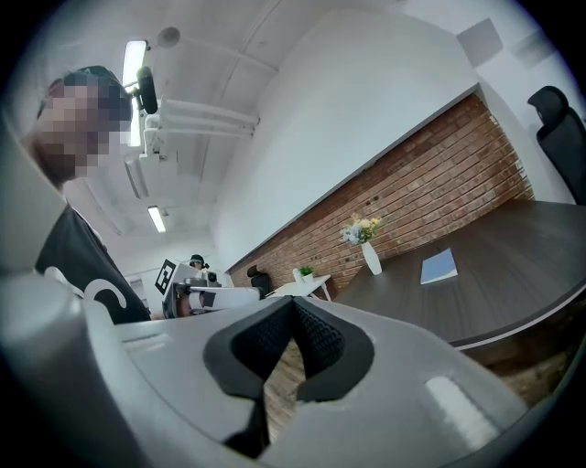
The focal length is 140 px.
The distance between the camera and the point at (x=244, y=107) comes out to 1.42 m.
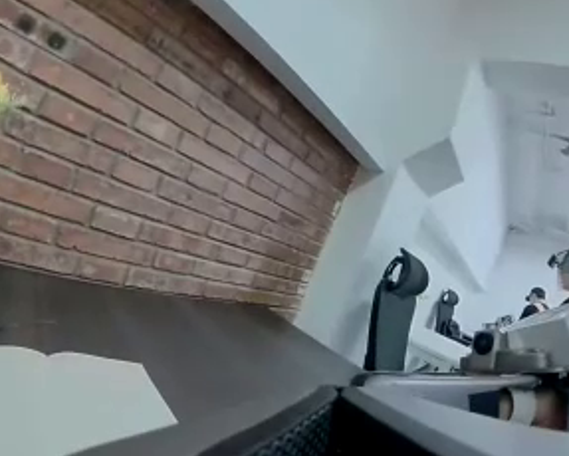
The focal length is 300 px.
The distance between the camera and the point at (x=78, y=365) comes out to 0.35 m.
